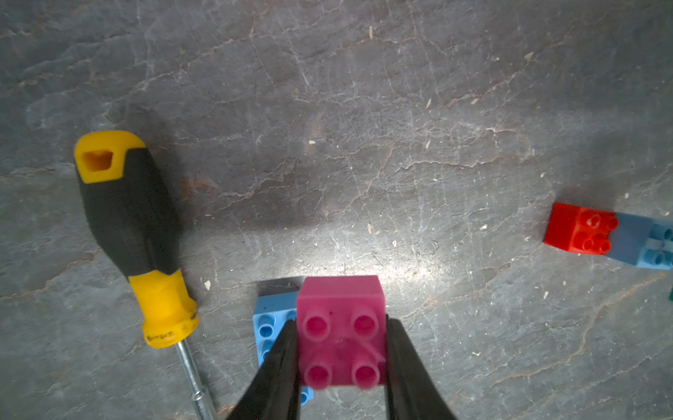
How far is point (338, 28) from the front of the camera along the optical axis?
13.6cm

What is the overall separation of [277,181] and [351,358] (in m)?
0.100

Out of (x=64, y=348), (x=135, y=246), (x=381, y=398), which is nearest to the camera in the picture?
(x=135, y=246)

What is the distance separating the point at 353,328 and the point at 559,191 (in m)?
0.200

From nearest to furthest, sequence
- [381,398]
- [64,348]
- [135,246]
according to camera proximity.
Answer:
[135,246]
[64,348]
[381,398]

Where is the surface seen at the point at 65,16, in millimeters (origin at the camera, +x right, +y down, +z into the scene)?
(-135, -87, 115)

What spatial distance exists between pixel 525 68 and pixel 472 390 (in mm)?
241

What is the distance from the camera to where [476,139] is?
0.532 feet

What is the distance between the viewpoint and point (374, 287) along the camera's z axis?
0.087m

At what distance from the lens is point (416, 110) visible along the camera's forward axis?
5.98 inches

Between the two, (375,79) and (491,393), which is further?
(491,393)

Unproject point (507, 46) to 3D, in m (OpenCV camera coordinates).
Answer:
(0.111, -0.098, 0.154)

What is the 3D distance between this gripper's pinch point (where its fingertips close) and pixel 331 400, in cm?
12.5

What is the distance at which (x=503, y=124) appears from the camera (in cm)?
16.4

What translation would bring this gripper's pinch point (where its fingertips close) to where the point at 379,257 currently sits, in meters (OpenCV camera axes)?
(0.028, -0.016, 0.070)

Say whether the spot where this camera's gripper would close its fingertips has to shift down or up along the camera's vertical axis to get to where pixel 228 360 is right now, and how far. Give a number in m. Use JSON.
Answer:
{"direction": "down", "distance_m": 0.049}

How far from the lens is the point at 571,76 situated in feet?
0.544

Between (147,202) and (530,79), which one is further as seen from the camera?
(530,79)

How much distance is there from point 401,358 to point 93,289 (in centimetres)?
17.7

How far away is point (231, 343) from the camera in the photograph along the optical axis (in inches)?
6.25

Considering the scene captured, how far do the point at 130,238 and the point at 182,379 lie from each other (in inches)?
4.23

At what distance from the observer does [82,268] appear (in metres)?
0.135

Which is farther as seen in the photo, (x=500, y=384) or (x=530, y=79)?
(x=500, y=384)

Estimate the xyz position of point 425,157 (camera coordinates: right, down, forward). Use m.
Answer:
(0.058, -0.030, 0.158)

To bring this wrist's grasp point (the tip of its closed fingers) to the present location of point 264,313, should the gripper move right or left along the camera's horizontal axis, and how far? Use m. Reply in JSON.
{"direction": "left", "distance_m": 0.045}

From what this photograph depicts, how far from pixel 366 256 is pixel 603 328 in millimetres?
241

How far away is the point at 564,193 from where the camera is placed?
182 millimetres
